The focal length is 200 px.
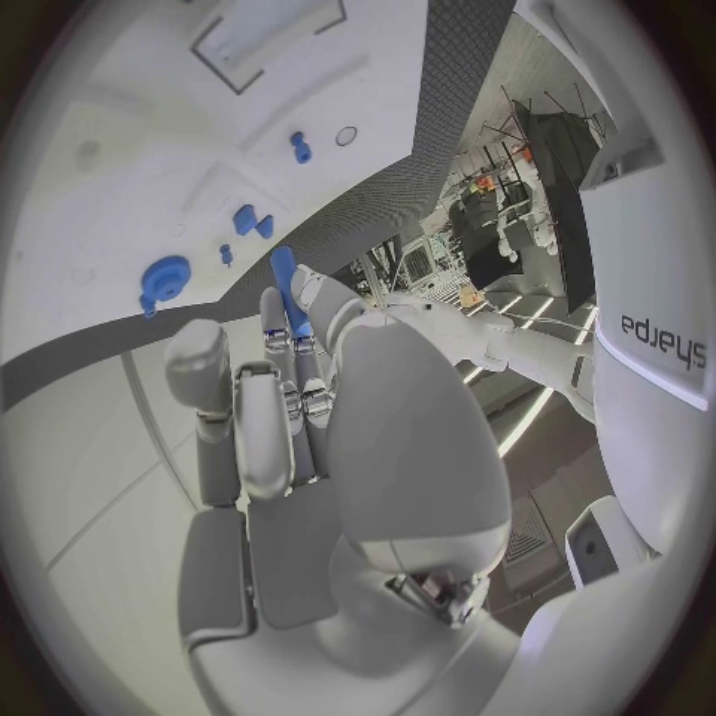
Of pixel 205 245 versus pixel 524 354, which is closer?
pixel 205 245

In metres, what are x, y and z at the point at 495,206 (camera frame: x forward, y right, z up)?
(1.168, 1.151, 0.958)

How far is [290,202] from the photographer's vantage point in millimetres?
200

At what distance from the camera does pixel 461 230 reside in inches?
62.05

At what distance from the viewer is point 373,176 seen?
23.4 centimetres

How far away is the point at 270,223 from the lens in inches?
7.91

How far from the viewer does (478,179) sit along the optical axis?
1102mm

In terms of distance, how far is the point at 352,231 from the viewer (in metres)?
0.39

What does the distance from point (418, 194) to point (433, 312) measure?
0.20 metres

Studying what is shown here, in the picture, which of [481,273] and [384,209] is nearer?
[384,209]

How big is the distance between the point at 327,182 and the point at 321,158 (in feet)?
0.14

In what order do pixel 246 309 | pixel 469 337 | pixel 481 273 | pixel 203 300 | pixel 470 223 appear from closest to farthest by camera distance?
pixel 203 300
pixel 469 337
pixel 246 309
pixel 470 223
pixel 481 273

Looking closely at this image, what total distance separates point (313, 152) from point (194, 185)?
10.6cm

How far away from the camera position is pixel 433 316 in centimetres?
33.5

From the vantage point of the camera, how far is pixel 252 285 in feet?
1.24

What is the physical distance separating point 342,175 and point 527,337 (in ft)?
1.46

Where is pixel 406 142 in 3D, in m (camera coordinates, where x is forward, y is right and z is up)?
(0.180, 0.066, 0.205)

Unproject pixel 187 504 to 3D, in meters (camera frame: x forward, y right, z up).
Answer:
(0.625, -0.724, -0.524)

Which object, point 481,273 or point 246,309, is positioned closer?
point 246,309

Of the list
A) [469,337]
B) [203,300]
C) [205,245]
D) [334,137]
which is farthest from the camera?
[469,337]

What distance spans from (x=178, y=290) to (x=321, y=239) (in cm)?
25.4

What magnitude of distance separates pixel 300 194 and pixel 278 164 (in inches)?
2.28

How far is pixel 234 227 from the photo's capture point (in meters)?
0.18
